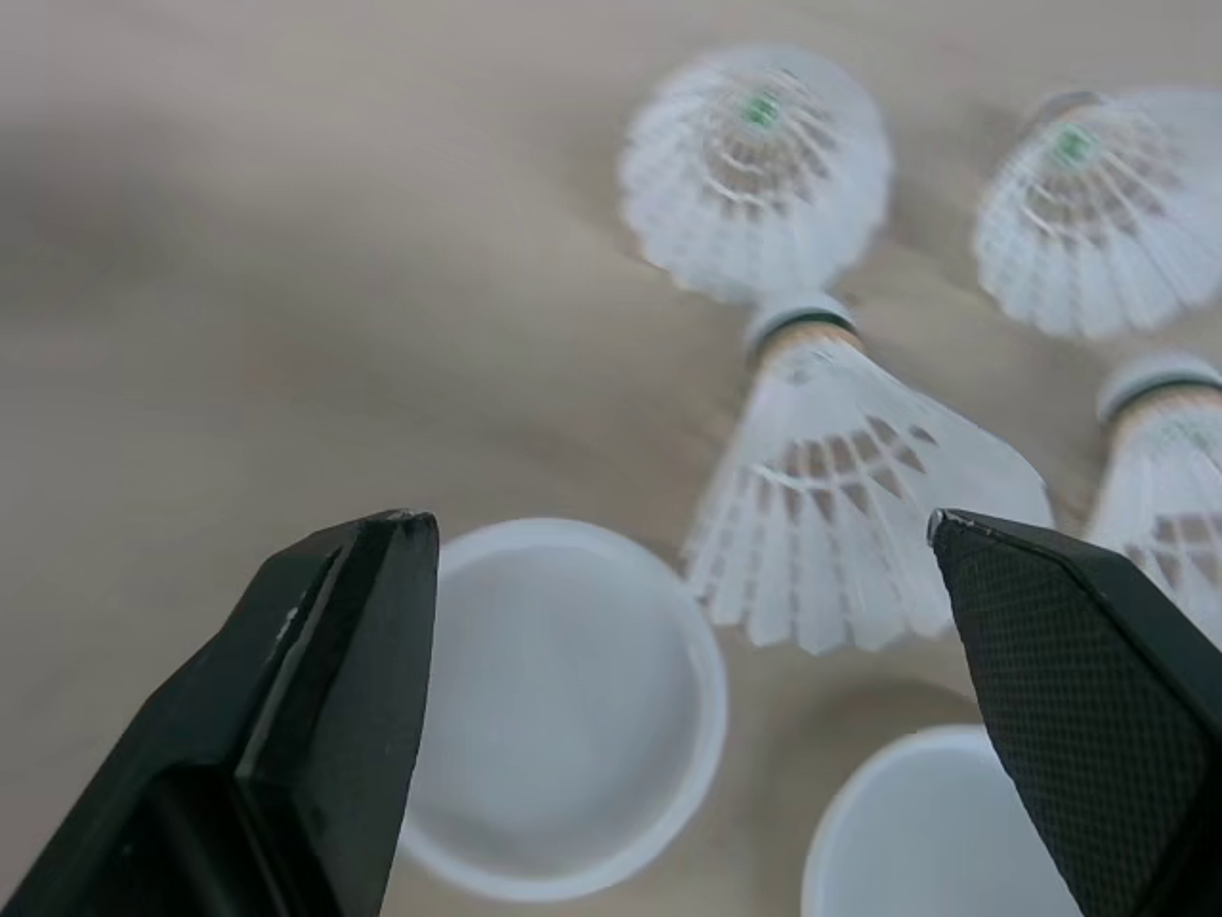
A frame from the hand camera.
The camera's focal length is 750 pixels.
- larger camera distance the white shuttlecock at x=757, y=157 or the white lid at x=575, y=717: The white shuttlecock.
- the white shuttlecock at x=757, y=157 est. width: 7 cm.
